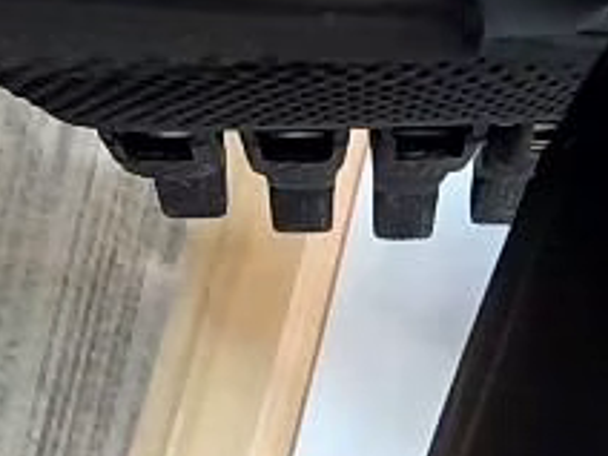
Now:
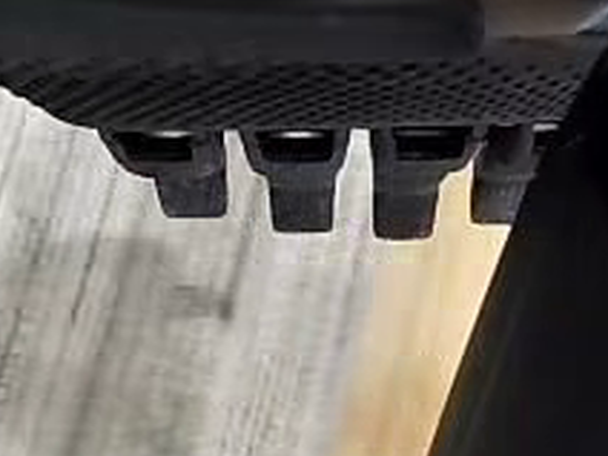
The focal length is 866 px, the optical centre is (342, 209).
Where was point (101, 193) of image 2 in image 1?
out of view
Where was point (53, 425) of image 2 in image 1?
out of view
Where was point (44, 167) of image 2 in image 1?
out of view
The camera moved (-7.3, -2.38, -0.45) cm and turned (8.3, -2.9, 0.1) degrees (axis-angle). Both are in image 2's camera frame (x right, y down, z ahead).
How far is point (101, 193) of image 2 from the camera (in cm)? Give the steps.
Same point in image 1: out of view, so can't triangulate
Estimated depth ≈ 54.0 cm
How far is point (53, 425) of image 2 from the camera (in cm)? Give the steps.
Same point in image 1: out of view, so can't triangulate
Estimated depth ≈ 52.0 cm
